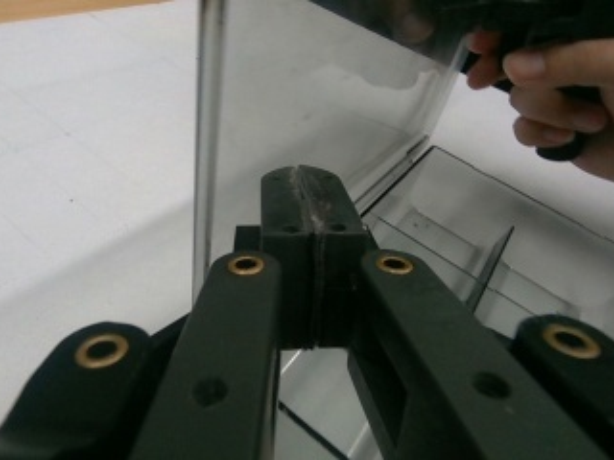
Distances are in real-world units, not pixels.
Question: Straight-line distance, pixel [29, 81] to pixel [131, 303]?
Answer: Between pixel [29, 81] and pixel [131, 303], the distance is 19.7 cm.

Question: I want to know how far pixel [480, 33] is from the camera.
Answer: As far as I can tell, pixel [480, 33] is 22.9 cm from the camera.

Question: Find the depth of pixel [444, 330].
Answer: The distance between the camera and pixel [444, 330] comes out to 6.3 cm.

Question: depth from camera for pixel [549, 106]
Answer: The estimated depth of pixel [549, 106] from the camera is 23.8 cm.

